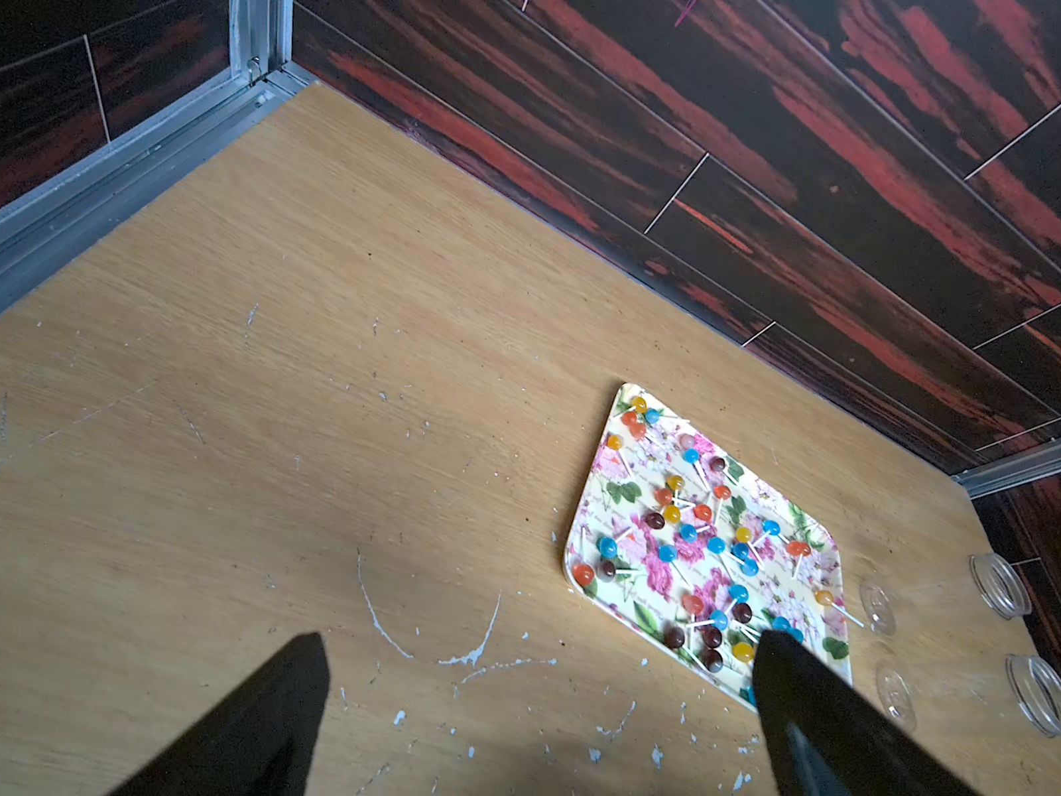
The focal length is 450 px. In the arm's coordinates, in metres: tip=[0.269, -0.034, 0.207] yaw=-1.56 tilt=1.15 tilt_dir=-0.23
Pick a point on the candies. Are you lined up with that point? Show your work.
Candies: at (689, 532)
Going straight down, the gripper lands at: (354, 708)
Offset right in the picture: about 0.251 m
Offset up in the picture: about 0.127 m
Picture right, in the arm's axes = (cos(yaw), sin(yaw)) = (cos(-1.56), sin(-1.56)) = (0.011, -1.000)
Picture up, in the arm's axes = (-sin(yaw), cos(yaw)) = (1.000, 0.011)
Move = offset right * picture right + offset up * picture up = 0.251 * (0.011, -1.000) + 0.127 * (1.000, 0.011) = (0.130, -0.250) m
New position = tip + move = (0.269, -0.034) + (0.130, -0.250) = (0.399, -0.284) m
Length of the move = sqrt(0.130^2 + (-0.250)^2) = 0.282 m
Lined up (within 0.02 m)? 0.282 >= 0.02, so no
